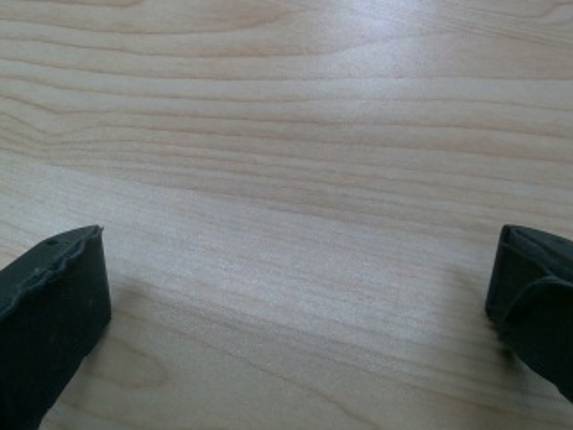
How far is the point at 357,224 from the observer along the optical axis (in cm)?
12.7

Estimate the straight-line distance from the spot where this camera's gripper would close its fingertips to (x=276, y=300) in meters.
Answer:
0.021

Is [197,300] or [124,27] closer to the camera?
[197,300]

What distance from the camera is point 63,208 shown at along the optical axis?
129 mm

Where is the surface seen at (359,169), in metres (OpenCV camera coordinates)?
(0.025, -0.016, 0.135)

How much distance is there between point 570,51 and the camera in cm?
15.6

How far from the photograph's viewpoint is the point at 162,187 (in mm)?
132

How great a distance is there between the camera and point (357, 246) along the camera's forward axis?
4.90 inches

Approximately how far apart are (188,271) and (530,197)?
0.372ft

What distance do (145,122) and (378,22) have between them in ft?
0.337

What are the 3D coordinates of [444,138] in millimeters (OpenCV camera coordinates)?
(55, -27, 140)

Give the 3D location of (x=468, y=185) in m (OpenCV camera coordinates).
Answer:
(0.060, -0.010, 0.133)

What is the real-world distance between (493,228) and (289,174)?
6.8cm

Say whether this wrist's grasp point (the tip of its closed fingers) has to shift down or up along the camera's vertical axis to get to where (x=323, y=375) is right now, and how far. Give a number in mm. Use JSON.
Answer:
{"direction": "down", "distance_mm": 39}

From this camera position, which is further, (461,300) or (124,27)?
(124,27)

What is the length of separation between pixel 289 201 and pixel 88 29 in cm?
11.7

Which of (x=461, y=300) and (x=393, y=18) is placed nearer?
(x=461, y=300)

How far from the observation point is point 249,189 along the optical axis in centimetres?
13.2

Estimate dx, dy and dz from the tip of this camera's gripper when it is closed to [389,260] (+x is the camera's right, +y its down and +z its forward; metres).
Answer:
(0.029, 0.008, 0.010)

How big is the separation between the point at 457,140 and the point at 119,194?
11.9 centimetres

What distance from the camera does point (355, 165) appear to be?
13.5 cm

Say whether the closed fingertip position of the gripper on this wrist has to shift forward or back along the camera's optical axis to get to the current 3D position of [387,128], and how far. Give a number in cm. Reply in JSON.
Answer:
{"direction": "forward", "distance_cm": 2.9}

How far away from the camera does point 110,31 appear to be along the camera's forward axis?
0.524 ft

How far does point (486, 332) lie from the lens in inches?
4.52

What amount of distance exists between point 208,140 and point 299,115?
0.035 meters
